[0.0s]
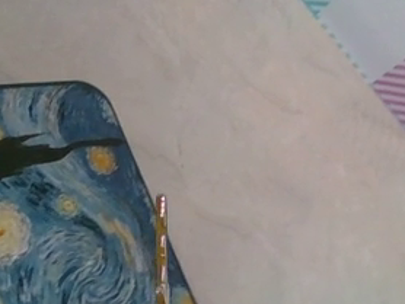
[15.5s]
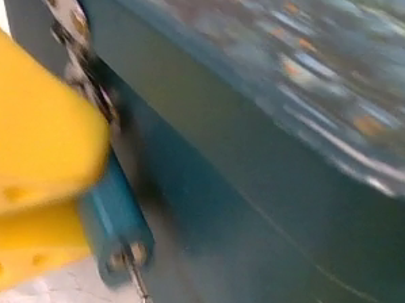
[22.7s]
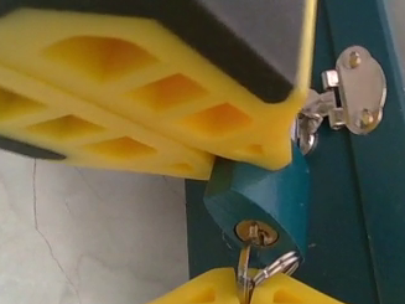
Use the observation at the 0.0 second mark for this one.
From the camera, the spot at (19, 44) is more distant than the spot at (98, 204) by 115 mm.
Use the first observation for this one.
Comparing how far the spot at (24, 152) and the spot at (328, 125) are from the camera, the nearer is the spot at (24, 152).
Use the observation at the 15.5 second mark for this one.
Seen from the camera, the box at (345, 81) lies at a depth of 65 mm.
